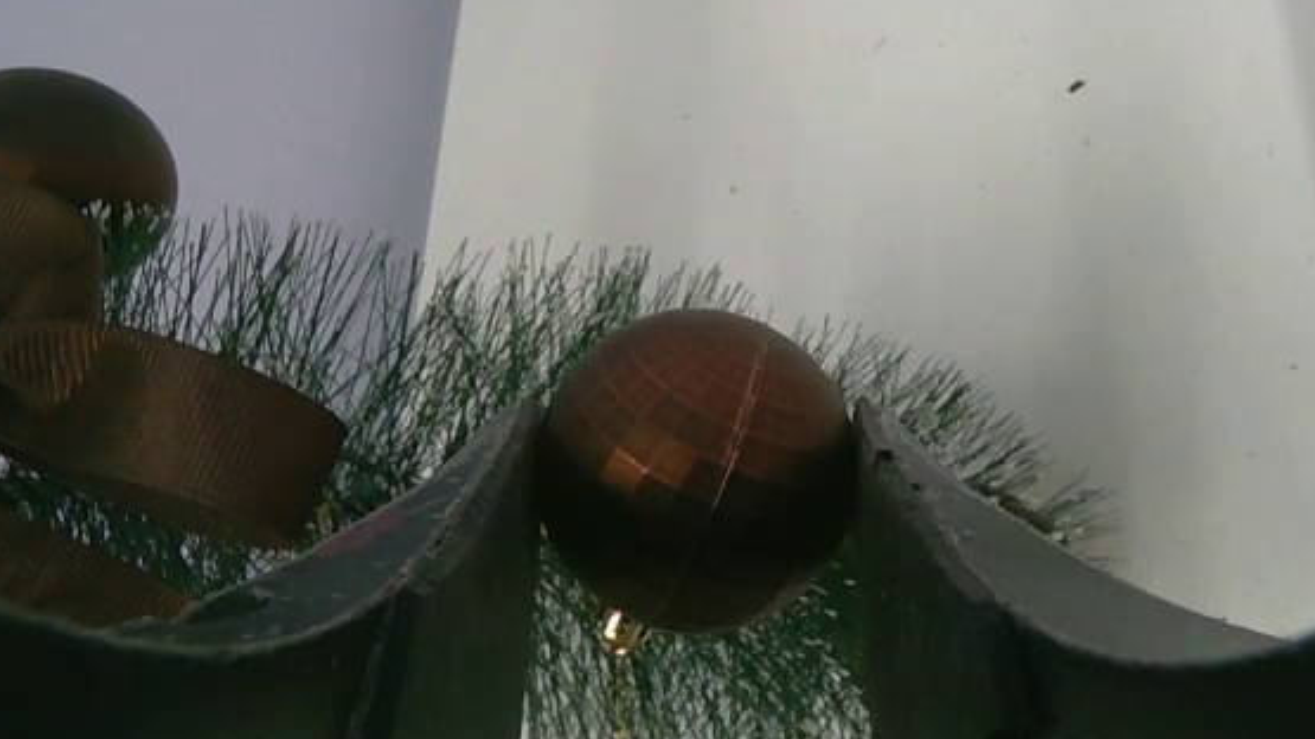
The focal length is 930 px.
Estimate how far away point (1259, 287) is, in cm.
28.7
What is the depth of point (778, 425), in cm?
12.5
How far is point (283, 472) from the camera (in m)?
0.130
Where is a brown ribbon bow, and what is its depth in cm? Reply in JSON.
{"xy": [148, 422], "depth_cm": 12.4}
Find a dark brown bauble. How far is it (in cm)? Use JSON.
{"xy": [695, 448], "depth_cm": 12.2}
